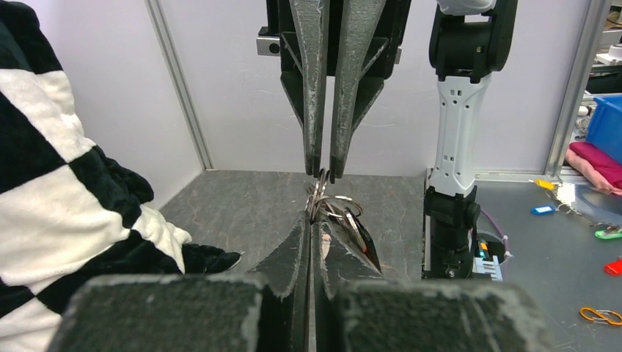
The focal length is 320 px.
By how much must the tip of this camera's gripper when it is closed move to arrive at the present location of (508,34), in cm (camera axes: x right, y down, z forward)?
(25.3, -20.5, 26.0)

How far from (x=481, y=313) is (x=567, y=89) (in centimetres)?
87.3

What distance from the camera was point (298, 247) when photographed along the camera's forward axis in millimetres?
99

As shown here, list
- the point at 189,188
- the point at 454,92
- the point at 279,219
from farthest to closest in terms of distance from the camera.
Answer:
the point at 189,188 > the point at 279,219 > the point at 454,92

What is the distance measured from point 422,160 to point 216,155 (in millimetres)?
674

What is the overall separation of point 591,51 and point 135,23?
106.4 cm

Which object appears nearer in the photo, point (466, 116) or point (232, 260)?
point (466, 116)

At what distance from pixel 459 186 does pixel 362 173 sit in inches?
17.79

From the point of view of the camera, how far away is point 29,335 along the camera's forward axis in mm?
411

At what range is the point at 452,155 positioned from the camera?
493 mm

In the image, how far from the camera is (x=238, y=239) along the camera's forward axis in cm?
73.3

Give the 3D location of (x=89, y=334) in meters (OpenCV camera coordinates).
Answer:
(-0.022, 0.015, 0.030)

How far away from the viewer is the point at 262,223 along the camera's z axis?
774mm

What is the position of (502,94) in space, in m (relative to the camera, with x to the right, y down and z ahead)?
(0.437, -0.192, 0.735)

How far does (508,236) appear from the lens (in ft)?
2.054

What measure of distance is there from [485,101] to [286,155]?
22.46 inches

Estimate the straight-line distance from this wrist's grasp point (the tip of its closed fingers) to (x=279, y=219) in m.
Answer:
0.639

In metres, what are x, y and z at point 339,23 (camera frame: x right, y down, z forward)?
(0.011, -0.074, 0.151)

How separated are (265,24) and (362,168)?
474mm

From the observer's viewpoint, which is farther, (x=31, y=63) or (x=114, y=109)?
(x=114, y=109)

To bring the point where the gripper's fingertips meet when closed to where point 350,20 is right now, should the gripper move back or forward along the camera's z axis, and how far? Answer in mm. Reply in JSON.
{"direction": "back", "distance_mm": 25}

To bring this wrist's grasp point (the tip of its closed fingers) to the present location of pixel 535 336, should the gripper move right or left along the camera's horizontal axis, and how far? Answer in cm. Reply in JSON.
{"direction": "right", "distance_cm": 2.3}

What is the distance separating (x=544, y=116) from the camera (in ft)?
2.403

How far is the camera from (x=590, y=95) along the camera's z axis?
2.735 ft

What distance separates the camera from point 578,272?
0.533m

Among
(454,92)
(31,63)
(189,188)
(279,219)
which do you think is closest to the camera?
(454,92)

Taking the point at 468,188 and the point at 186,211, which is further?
the point at 186,211
